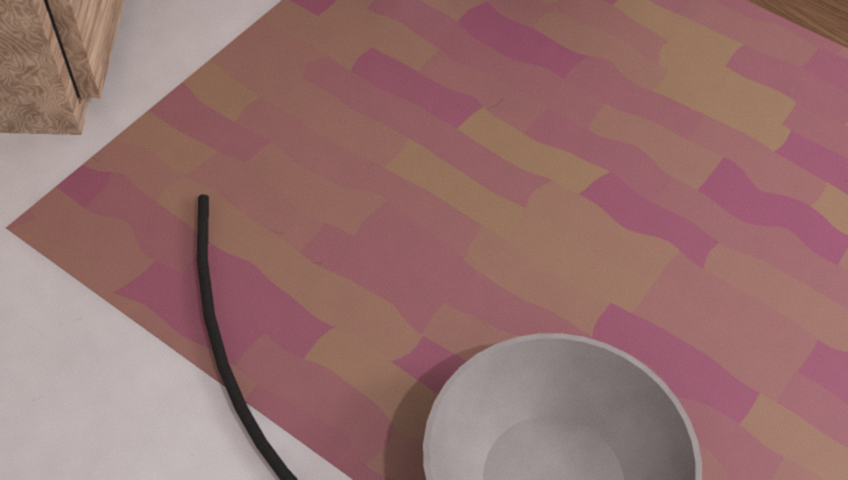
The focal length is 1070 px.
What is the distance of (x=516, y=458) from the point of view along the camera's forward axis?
531mm

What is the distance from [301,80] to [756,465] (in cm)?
35.5

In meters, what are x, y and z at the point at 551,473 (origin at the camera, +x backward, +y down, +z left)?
(-0.527, 0.115, -0.063)

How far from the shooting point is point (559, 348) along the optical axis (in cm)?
53.8

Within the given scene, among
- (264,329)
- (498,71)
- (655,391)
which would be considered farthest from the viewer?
(498,71)

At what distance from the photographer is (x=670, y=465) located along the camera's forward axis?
513mm

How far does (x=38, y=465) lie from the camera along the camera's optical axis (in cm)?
52.7

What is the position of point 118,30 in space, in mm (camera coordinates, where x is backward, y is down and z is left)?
(-703, -138, 201)

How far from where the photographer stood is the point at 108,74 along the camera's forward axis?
0.680m

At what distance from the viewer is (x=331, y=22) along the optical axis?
0.712m

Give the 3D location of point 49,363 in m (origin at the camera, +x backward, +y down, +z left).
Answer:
(-0.560, 0.065, 0.196)

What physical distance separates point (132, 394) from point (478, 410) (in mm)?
178

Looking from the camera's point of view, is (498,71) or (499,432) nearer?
(499,432)

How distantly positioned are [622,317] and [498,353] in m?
0.090

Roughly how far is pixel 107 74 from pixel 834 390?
47.0 centimetres

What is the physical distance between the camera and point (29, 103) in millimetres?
628

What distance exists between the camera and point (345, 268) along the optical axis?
1.964 ft

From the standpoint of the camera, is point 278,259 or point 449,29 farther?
point 449,29

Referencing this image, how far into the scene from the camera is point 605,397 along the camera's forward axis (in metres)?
0.540

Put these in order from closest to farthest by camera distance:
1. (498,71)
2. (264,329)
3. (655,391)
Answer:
(655,391) < (264,329) < (498,71)

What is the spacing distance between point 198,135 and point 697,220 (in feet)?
0.992

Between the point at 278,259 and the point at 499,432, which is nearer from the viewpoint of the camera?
the point at 499,432

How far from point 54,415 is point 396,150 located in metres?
0.247
